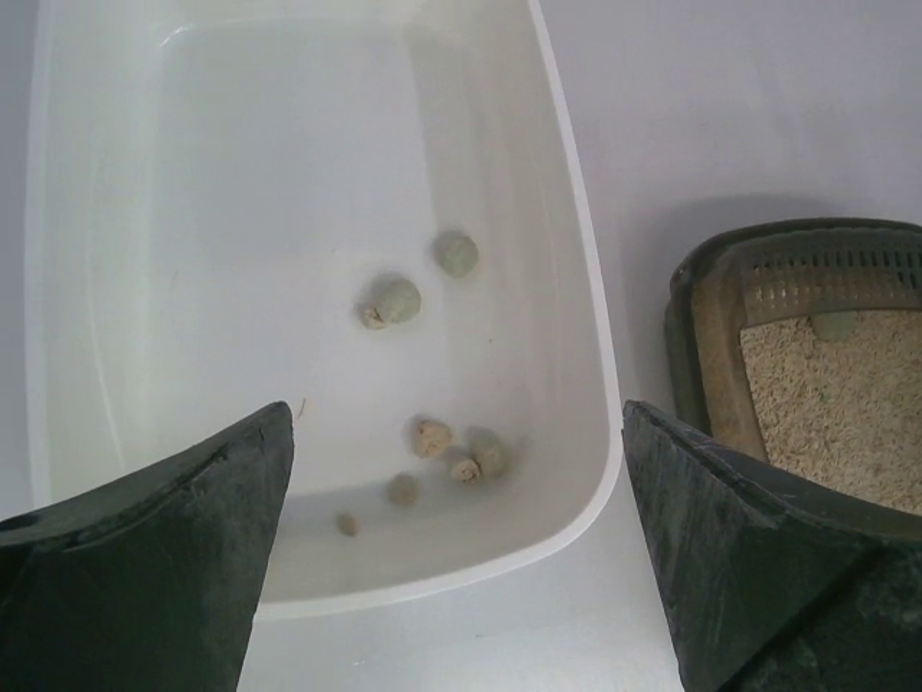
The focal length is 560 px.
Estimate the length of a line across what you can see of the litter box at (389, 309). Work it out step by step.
Real size ≈ 33.0 cm
Opposite edges: (25, 309), (604, 309)
Size in the image = 604 - 25 = 579 px
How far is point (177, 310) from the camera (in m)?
0.400
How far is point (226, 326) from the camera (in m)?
0.402
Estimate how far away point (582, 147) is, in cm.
48.2
